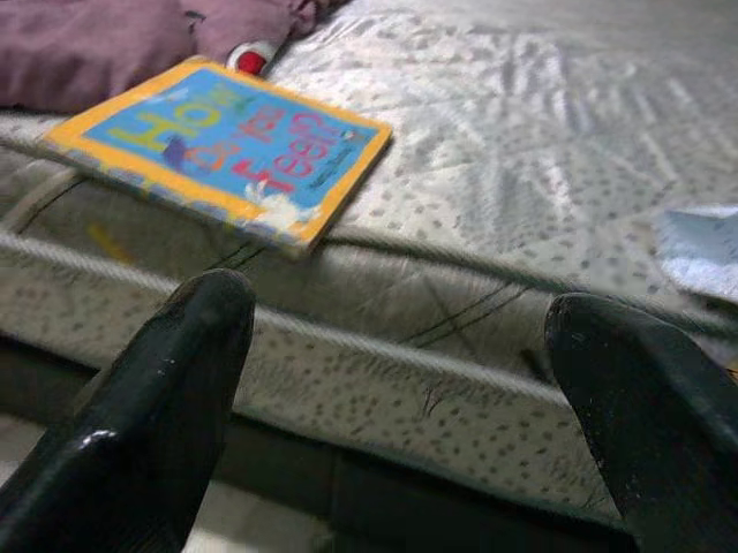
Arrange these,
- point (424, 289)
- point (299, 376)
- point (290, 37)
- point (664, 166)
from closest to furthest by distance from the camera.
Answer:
point (424, 289) → point (299, 376) → point (664, 166) → point (290, 37)

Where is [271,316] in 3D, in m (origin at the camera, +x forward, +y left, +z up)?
(0.307, 0.067, -0.025)

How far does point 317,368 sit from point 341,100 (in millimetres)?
248

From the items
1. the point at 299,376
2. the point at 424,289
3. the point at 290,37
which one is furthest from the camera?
the point at 290,37

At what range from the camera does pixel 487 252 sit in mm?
293

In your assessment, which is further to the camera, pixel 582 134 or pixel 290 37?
pixel 290 37

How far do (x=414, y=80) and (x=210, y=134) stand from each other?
9.77 inches

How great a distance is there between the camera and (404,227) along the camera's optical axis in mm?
303

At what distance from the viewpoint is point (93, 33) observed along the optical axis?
1.162ft

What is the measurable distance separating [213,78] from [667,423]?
16.13 inches

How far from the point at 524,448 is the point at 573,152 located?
9.96 inches

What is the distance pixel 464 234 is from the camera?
303 mm

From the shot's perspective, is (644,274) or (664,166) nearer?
(644,274)

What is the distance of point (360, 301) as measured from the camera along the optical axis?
0.290 m

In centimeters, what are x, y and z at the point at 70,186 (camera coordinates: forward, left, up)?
(30.9, 20.3, 6.2)

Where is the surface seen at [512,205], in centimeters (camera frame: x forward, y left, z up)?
(33.3, -10.0, 5.2)

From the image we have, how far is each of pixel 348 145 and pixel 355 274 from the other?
0.396 ft

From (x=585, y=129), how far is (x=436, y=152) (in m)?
0.173

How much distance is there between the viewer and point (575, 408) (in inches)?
3.55

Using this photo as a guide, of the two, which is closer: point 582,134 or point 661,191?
point 661,191

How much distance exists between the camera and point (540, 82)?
20.84 inches

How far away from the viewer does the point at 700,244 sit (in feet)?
0.950

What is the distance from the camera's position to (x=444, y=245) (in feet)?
0.953
